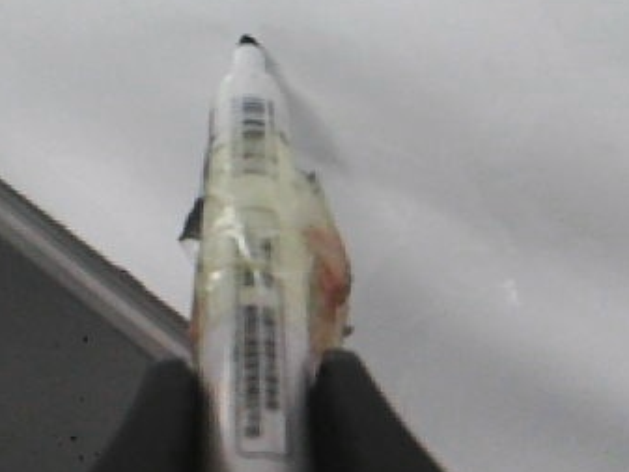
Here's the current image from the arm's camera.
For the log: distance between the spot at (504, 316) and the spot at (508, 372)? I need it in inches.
I get 0.6 in.
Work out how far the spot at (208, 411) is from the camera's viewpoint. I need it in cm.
Roughly 10.2 cm from the viewpoint.
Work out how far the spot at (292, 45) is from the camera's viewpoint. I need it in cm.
That's 18.7 cm.
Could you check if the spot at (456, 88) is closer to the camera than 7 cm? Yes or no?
no
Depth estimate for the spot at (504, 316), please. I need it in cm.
19.2 cm.
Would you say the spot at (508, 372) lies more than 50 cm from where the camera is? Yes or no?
no
